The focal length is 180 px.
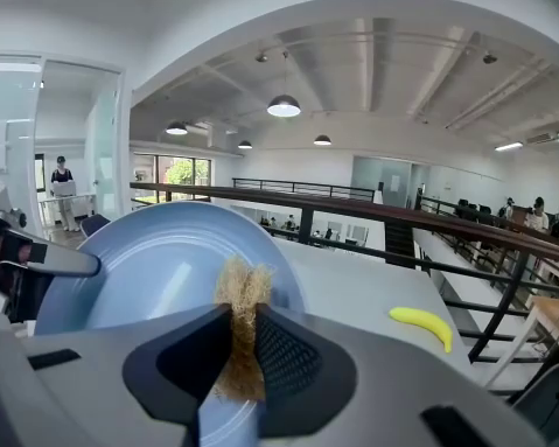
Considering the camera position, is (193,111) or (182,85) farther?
(193,111)

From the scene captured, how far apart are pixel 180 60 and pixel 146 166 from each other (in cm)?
502.4

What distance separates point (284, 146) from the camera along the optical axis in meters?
6.73

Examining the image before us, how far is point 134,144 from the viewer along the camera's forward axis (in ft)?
12.33

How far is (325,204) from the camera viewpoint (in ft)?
3.07

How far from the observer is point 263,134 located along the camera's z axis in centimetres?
679.2

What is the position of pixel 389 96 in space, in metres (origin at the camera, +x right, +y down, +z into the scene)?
(3.337, -3.604, 4.209)

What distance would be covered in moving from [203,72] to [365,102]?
4.81 meters

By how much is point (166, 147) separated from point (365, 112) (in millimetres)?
6848

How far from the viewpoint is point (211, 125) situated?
4.59 meters

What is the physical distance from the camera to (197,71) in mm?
2968

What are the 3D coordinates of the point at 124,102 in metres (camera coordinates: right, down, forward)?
(-1.835, -1.522, 1.378)

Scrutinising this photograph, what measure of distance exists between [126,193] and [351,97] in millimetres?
6206

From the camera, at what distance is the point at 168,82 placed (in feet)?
4.76

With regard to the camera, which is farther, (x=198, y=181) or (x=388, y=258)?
(x=198, y=181)

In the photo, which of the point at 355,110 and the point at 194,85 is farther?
the point at 355,110

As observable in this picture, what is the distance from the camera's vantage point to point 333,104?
524.0 centimetres
